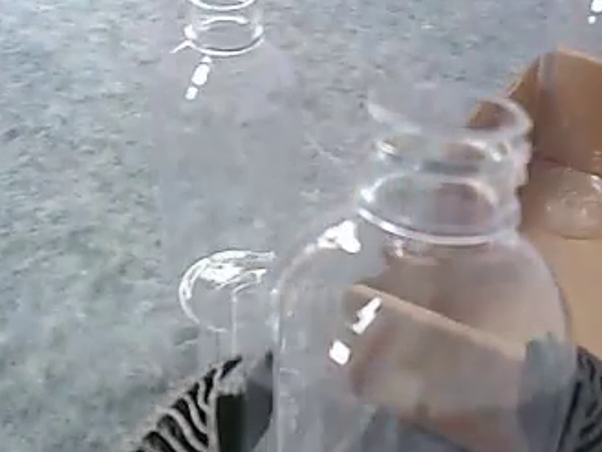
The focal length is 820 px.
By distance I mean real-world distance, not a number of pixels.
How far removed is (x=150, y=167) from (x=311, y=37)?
0.460 feet

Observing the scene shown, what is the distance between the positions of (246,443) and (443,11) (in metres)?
0.412

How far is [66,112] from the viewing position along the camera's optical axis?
1.358 feet

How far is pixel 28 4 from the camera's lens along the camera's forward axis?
0.490 metres

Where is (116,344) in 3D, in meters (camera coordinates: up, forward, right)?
(-0.042, 0.309, -0.065)

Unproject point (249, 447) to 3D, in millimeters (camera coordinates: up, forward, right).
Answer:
(-31, 119, -7)

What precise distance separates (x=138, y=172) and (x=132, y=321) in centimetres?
8.5

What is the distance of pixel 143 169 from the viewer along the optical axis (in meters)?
0.380

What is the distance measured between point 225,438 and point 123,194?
0.857ft

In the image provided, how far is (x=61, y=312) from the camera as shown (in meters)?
0.320

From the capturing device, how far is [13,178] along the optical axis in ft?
1.242

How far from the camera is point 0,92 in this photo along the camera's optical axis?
1.408ft

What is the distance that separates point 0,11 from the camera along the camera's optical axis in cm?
48.4

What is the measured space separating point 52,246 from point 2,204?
0.120 ft

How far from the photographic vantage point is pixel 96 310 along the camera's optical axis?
0.321 meters

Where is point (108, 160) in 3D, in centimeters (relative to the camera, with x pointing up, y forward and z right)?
(3.0, 38.5, -8.4)

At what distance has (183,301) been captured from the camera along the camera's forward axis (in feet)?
1.056
